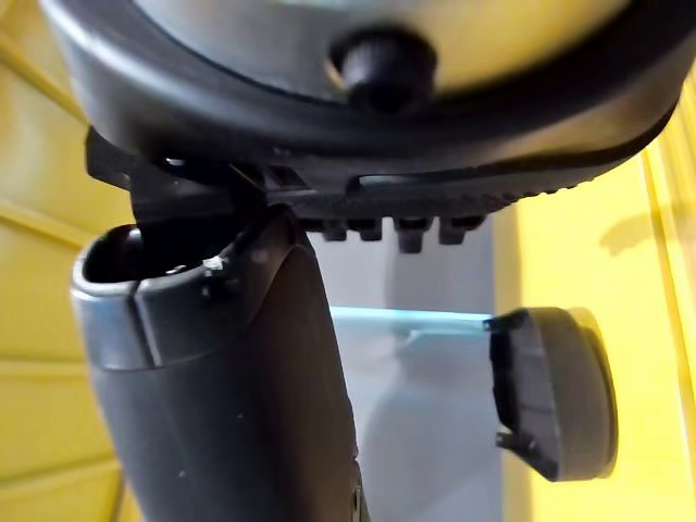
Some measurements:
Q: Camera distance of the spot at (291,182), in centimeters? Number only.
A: 7
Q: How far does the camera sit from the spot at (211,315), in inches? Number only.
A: 2
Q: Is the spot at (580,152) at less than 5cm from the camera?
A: no
